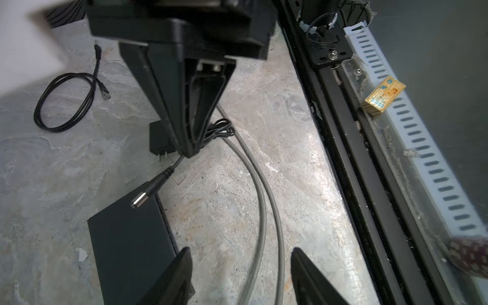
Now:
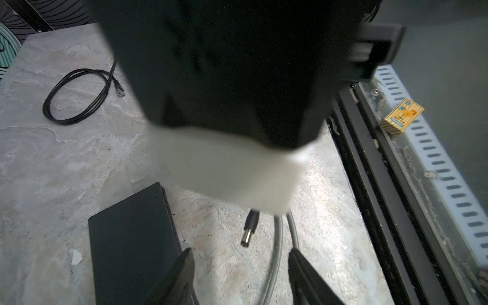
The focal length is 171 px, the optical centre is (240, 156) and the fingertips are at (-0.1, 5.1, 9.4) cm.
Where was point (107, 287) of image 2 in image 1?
[110, 279]
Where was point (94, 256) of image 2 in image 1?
[96, 252]
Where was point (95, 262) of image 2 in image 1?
[97, 257]
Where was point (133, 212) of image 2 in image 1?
[128, 211]
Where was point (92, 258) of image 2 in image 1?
[94, 254]
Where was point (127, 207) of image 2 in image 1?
[122, 206]
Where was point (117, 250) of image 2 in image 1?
[116, 246]
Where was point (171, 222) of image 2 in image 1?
[162, 217]
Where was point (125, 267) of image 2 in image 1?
[124, 260]
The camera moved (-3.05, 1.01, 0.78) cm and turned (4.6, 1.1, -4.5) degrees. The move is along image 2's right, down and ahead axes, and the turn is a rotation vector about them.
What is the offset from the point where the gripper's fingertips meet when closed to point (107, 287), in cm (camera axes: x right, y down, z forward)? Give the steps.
Match in image 1: (110, 279)
Lens distortion: small
With the camera's turn undone = (110, 279) rotated by (-4.6, -1.1, 4.5) degrees = (86, 291)
Shift in x = 86 - 107 = -21 px
Pixels from centre = 86 - 240 = -154 px
Depth = (focal length * move right - pixels from centre * move ahead) / shift = (171 * (-3.05) - (-154) * 0.78) / (-21) = (-521.55 - (-120.12)) / (-21) = -401.43 / (-21) = 19.1 cm
Right of the camera: about -14.9 cm
Down from the camera: about 13.7 cm
From the fingertips = (right, down, depth) - fingertips = (-14.9, 13.7, 19.1) - (-0.1, 5.1, 9.4) = (-14.8, 8.6, 9.7) cm
Between the fingers? no
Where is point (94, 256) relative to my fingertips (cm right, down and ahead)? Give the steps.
Match in image 1: (96, 252)
Lens distortion: small
With the camera's turn undone = (96, 252) rotated by (-4.6, -1.1, 4.5) degrees = (75, 260)
Shift in x = 75 - 94 = -19 px
Pixels from centre = 75 - 240 = -165 px
Depth = (focal length * move right - pixels from centre * move ahead) / shift = (171 * (-3.05) - (-165) * 0.78) / (-19) = (-521.55 - (-128.7)) / (-19) = -392.85 / (-19) = 20.7 cm
Right of the camera: about -17.7 cm
Down from the camera: about 11.3 cm
From the fingertips = (right, down, depth) - fingertips = (-17.7, 11.3, 20.7) - (-0.1, 5.1, 9.4) = (-17.6, 6.2, 11.3) cm
Between the fingers? no
